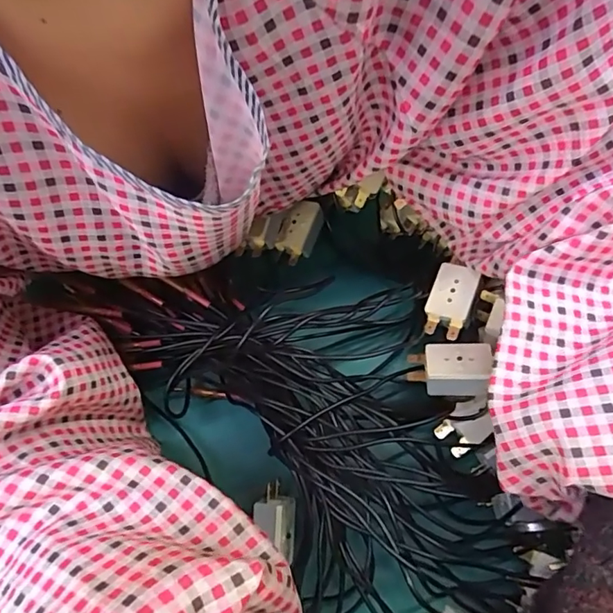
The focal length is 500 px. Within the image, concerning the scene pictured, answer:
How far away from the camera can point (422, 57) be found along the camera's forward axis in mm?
205

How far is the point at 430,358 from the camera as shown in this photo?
29.4 cm

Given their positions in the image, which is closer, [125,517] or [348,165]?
[125,517]

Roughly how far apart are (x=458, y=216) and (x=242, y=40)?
15.7cm

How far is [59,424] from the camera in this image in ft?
0.885

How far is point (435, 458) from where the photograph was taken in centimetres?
31.1

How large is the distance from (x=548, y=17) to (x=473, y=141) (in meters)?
0.061

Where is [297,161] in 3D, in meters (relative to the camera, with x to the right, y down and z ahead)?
(-0.004, -0.074, 0.251)

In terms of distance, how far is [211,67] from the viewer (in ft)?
0.637

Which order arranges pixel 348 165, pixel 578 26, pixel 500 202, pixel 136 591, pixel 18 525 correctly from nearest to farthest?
pixel 136 591, pixel 578 26, pixel 18 525, pixel 500 202, pixel 348 165

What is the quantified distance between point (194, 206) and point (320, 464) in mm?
158

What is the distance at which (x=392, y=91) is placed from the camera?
230mm

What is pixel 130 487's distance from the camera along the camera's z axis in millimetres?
227

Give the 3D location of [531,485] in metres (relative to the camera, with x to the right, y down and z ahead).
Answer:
(0.107, 0.085, 0.236)

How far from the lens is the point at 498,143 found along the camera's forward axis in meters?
0.250

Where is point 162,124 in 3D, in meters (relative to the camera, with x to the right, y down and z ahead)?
(-0.069, -0.087, 0.238)

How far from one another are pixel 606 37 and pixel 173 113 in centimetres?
18.4

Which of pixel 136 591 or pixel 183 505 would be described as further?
pixel 183 505

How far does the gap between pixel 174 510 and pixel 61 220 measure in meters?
0.144

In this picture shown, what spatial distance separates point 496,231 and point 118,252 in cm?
21.5

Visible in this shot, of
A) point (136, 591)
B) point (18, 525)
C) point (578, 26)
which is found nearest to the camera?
point (136, 591)

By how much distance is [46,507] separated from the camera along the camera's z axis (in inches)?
8.85
